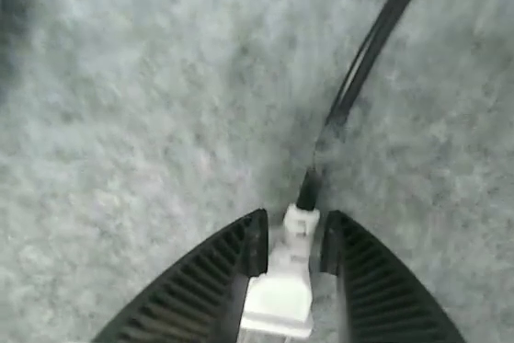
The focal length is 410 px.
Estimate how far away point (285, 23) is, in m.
0.11
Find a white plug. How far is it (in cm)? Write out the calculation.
Position in the image: (279, 300)
Opposite edges: (274, 334), (298, 209)
Apparent size = sqrt((298 - 274)**2 + (334 - 209)**2) = 127 px
Actual size ~ 3.6 cm
Distance = focal length * actual size / apparent size = 410 * 3.6 / 127 = 11.6 cm
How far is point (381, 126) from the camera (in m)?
0.12
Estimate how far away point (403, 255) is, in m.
0.13
